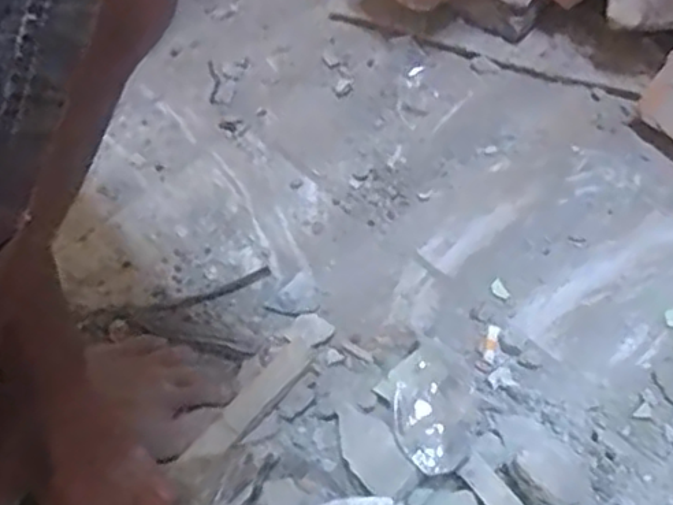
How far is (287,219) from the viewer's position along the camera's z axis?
2.197 feet

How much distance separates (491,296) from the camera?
1.997 feet

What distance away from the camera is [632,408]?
0.54 metres

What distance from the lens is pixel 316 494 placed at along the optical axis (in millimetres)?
516

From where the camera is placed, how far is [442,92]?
29.20 inches

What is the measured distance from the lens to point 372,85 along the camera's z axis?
74.6cm

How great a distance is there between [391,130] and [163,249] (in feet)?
0.73

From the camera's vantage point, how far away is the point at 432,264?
0.63 meters

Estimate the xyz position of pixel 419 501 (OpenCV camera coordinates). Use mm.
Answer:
(56, 165, 503)

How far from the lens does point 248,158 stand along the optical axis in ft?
2.33

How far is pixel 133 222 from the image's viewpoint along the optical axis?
68.3cm

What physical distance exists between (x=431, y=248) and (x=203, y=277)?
184 mm

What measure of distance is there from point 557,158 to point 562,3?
14.2 centimetres

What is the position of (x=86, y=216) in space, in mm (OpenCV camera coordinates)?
(-203, -27, 687)

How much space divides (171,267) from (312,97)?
0.21 meters

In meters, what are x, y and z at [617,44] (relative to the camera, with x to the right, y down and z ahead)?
(0.263, -0.192, 0.722)
